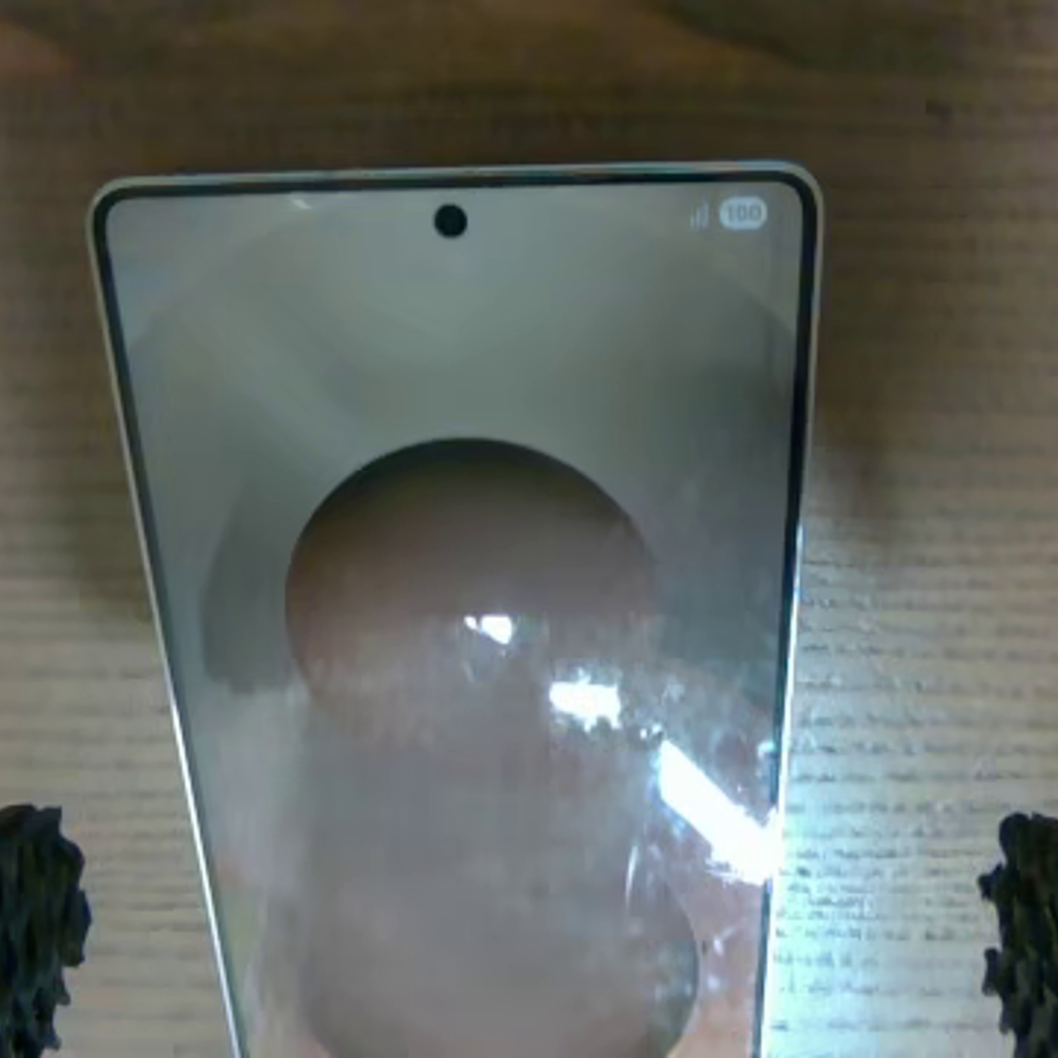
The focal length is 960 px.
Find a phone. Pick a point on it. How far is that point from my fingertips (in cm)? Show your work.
Where the fingertips would meet: at (547, 868), depth ≈ 9.5 cm
Phone: at (462, 365), depth ≈ 10.5 cm
Ahead = object depth - fingertip depth = 10.5 - 9.5 = 1.0 cm
Right of the fingertips ≈ -0.9 cm
Down from the fingertips ≈ -5.2 cm
Total distance = √(ahead² + right² + down²) = √(1.0² + (-0.9)² + (-5.2)²) = 5.4 cm
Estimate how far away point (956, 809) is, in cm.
13.7
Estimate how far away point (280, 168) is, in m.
0.106
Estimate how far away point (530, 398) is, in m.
0.106
